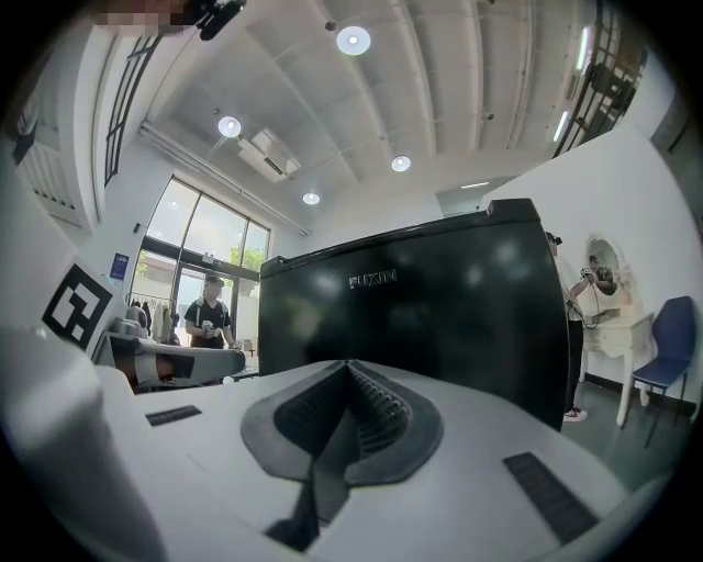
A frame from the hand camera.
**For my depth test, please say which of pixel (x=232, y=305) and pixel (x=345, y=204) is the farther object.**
Pixel (x=345, y=204) is farther.

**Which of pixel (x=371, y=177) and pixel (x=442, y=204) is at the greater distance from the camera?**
That's pixel (x=371, y=177).

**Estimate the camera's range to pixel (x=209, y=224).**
About 3.59 m.

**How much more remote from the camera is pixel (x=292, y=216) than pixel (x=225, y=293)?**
1.77 m behind.

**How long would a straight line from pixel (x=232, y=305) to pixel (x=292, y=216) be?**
It's about 3.65 m.

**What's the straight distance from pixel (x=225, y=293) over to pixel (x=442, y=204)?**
Roughly 7.00 m in a straight line.

